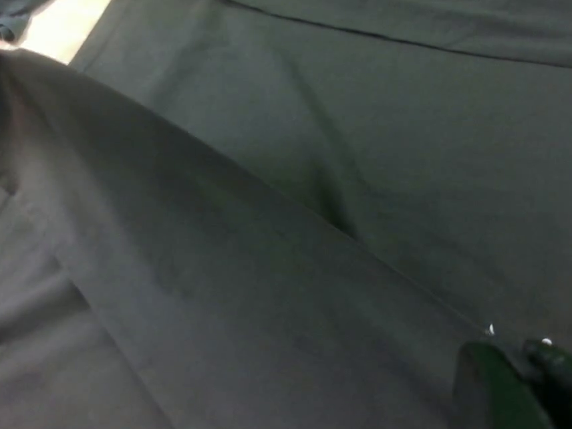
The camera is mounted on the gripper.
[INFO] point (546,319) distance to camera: 0.376 m
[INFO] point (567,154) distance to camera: 0.441 m
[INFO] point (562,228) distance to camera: 0.409 m
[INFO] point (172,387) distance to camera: 0.394 m
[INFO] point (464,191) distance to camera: 0.442 m
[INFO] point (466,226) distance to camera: 0.425 m
